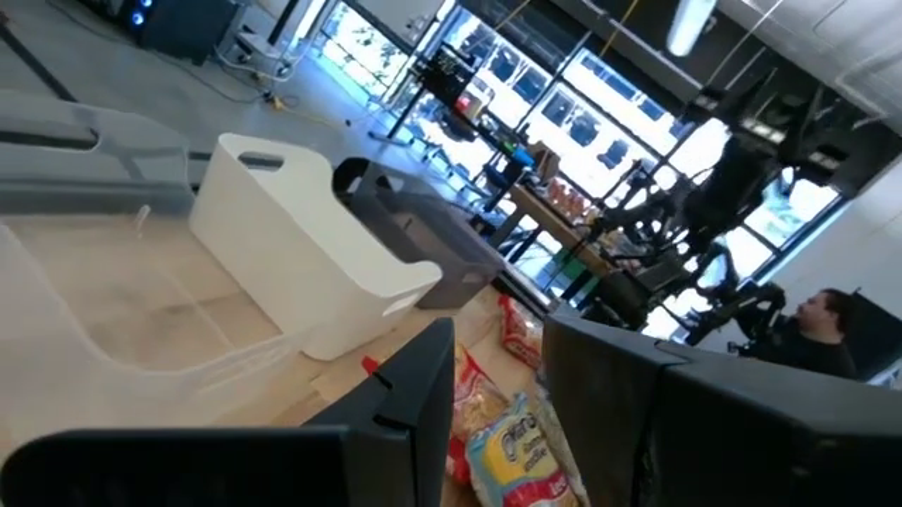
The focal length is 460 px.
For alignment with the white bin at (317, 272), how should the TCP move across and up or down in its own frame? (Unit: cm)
The in-plane displacement from the gripper axis to the white bin at (317, 272) amounts to 11 centimeters to the left and 7 centimeters down.
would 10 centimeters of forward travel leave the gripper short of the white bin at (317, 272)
Yes
